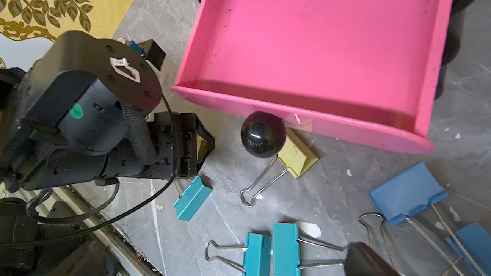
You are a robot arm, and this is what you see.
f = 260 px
If the arm adds an item to the left end of the row formed by the pale yellow folding binder clip at (296, 156) and the blue clip at (193, 197), which one does it go next to, the pale yellow folding binder clip at (296, 156) or the blue clip at (193, 197)?
the blue clip
Which side of the blue clip at (193, 197), left or right from the camera's view, is farther from the pale yellow folding binder clip at (296, 156) for a hand to reach in?
left
